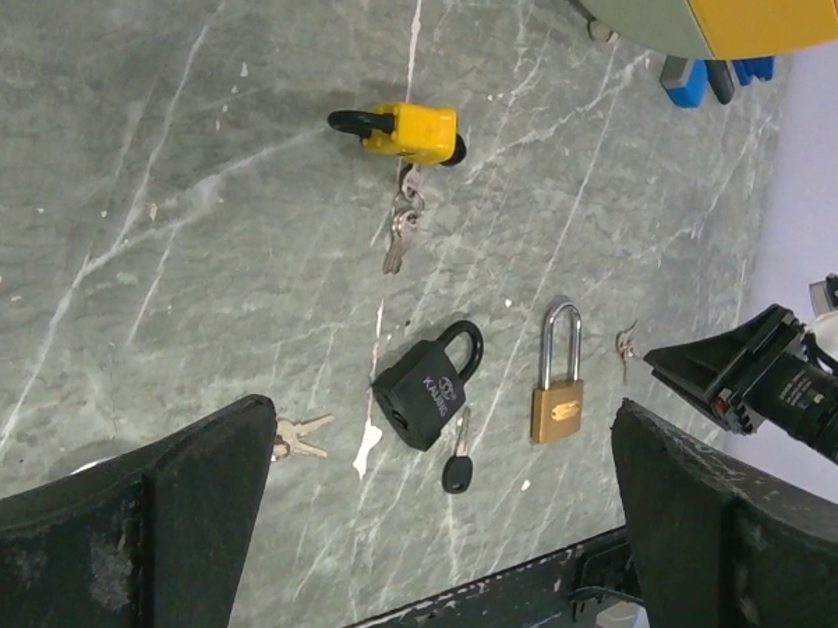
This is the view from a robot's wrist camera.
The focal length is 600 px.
> Tell me whether the key near (407, 216) or the brass padlock near (555, 396) is closer to the end effector's fingertips. Reply in plain English.
The answer is the key.
> The black padlock near (420, 389): left or right of the hand? Reply in plain English.
Confirmed: left.
> Suppose you drive the end effector forward by 9 in. Would you still come up short of the black padlock near (420, 389)? Reply YES or NO.
NO.
